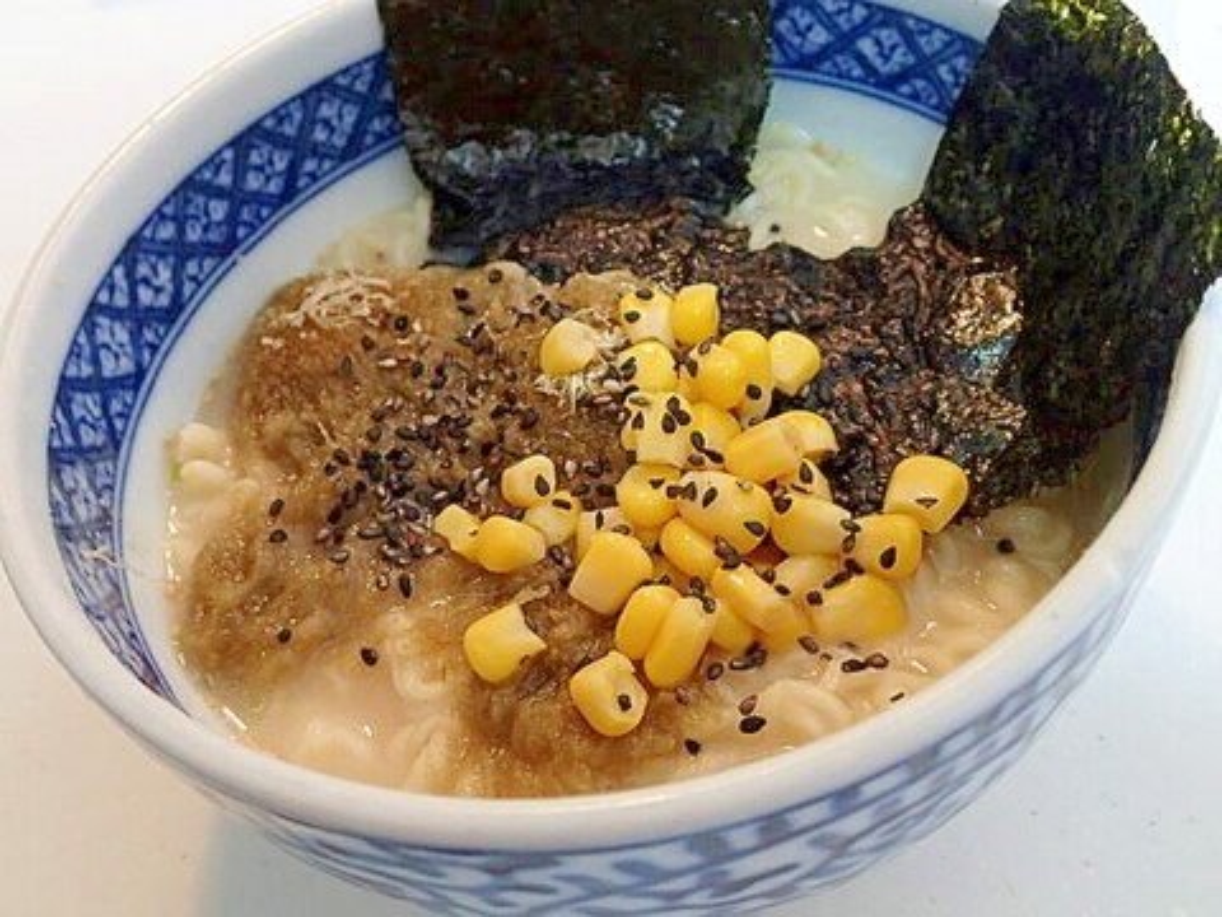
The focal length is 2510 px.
* **est. distance the white shredded topping near x=339, y=299 to the spot at x=108, y=755:** 6.7 cm
* **the white shredded topping near x=339, y=299 z-depth:** 33.5 cm
* **the spot at x=604, y=434 depth:** 31.4 cm
* **the yellow corn near x=859, y=612 depth from viewpoint:** 29.3 cm
* **the pile of corn kernels near x=698, y=513 distance from viewpoint:** 29.5 cm
* **the spot at x=108, y=755 depth estimate:** 32.4 cm
